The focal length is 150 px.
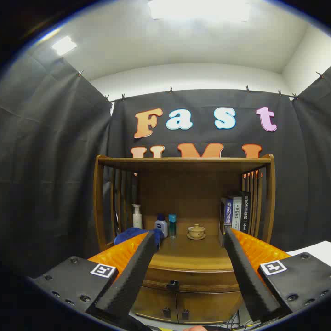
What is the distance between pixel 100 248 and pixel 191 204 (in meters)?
0.498

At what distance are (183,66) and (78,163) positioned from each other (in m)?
2.191

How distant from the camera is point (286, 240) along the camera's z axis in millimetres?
718

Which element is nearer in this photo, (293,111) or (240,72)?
(293,111)

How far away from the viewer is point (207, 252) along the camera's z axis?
48.0 cm

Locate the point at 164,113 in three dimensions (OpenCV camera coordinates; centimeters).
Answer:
(-2.9, -55.4, 131.3)

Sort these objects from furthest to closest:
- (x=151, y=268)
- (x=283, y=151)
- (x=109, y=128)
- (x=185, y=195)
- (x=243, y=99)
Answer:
1. (x=109, y=128)
2. (x=243, y=99)
3. (x=283, y=151)
4. (x=185, y=195)
5. (x=151, y=268)

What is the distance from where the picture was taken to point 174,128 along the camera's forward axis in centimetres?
124.2

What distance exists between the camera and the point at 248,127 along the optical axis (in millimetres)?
1056

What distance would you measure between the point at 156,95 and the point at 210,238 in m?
1.519

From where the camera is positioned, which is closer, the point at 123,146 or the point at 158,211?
the point at 158,211

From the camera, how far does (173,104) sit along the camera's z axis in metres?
1.312

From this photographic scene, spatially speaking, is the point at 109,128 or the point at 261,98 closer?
the point at 261,98

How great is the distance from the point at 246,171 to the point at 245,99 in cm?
103.9

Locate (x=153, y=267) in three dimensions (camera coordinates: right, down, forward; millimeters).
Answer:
(-57, 384, 372)

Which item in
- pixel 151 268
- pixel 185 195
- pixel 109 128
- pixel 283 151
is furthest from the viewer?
pixel 109 128

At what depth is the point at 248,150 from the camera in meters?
1.024

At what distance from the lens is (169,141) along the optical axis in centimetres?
123.4

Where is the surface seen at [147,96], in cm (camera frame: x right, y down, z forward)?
(-22.5, -84.3, 143.1)

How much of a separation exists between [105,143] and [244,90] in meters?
1.513

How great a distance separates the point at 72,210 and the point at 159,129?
3.417ft

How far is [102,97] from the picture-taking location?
4.312 ft

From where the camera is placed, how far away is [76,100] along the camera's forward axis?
94.7 cm
